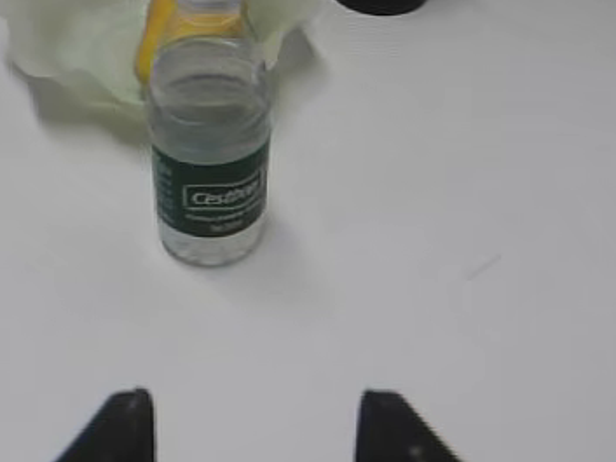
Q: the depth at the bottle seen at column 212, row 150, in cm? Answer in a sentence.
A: The estimated depth of the bottle seen at column 212, row 150 from the camera is 39.8 centimetres.
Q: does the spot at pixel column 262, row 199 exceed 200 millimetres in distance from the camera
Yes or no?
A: yes
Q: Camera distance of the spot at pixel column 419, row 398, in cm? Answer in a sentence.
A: The depth of the spot at pixel column 419, row 398 is 41.5 centimetres.
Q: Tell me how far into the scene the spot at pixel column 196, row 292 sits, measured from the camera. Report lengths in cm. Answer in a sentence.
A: From the viewpoint of this photo, the spot at pixel column 196, row 292 is 44.7 centimetres away.
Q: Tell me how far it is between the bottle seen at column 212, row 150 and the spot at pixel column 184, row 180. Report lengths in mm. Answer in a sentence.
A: Between the bottle seen at column 212, row 150 and the spot at pixel column 184, row 180, the distance is 24 millimetres.
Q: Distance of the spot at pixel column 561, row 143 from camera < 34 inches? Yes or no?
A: yes
